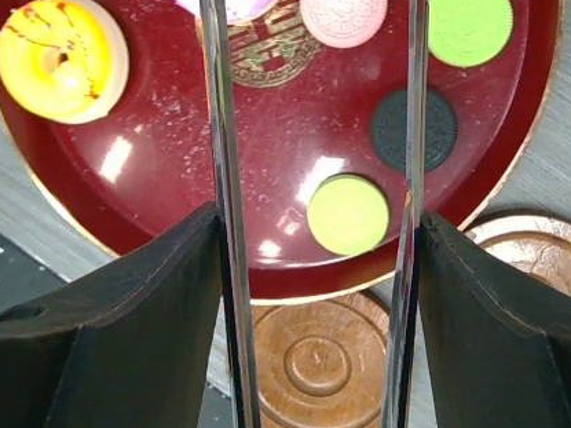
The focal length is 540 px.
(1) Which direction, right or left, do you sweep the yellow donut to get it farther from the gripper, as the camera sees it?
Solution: Left.
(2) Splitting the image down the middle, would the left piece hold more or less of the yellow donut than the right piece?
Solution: More.
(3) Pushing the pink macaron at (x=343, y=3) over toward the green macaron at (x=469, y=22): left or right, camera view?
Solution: Right.
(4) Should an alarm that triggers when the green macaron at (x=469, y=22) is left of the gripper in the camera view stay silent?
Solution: Yes.
